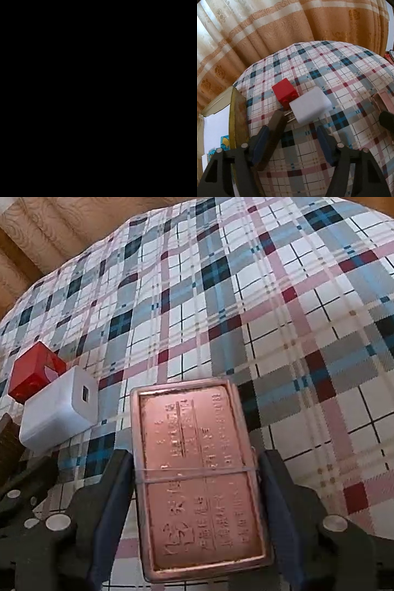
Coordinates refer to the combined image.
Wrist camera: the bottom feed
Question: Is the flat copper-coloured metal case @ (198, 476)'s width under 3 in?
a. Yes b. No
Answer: a

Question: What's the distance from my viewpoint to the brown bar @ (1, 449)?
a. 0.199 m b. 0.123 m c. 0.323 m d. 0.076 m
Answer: a

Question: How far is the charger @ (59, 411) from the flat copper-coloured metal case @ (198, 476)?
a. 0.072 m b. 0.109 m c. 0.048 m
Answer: b

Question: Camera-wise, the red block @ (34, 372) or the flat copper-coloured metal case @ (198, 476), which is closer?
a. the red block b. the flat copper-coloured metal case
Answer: b

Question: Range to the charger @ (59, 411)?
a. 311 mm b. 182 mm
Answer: b

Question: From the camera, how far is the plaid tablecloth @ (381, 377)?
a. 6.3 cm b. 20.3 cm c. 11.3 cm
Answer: c

